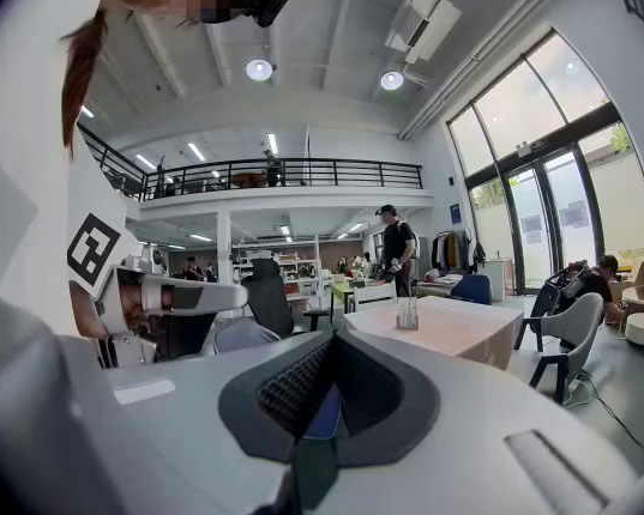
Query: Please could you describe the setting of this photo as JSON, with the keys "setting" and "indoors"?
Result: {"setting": "open workspace with a mezzanine", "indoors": true}
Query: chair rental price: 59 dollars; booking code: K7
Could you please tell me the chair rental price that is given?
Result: The chair rental price is 59 dollars.
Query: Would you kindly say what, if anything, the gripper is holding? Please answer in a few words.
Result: Nothing, it appears empty
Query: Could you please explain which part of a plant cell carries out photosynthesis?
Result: Photosynthesis takes place in the chloroplasts of a plant cell.
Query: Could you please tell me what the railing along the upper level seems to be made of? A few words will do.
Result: Black-painted metal
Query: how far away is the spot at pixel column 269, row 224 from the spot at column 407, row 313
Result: 18.5 feet.
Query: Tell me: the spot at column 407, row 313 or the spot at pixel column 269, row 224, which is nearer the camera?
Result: The spot at column 407, row 313.
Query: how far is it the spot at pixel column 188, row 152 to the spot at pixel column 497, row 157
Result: 31.2 feet.
